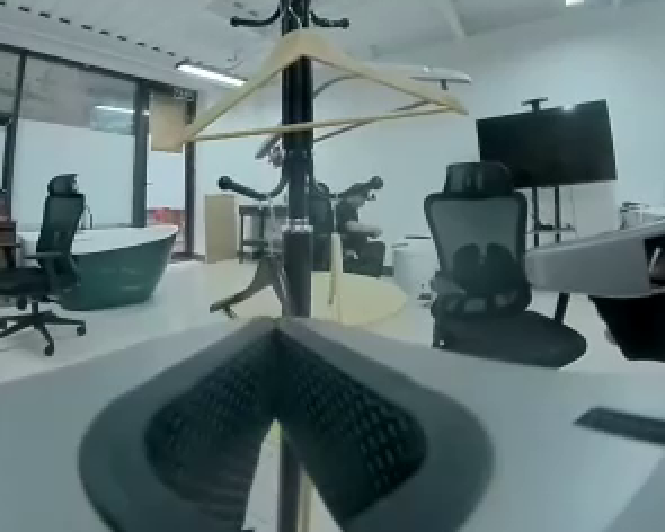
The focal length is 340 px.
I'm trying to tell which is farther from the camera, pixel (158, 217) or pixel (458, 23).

Pixel (158, 217).

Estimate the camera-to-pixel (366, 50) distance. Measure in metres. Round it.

4.8 m.

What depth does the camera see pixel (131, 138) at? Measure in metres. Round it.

4.6 m.

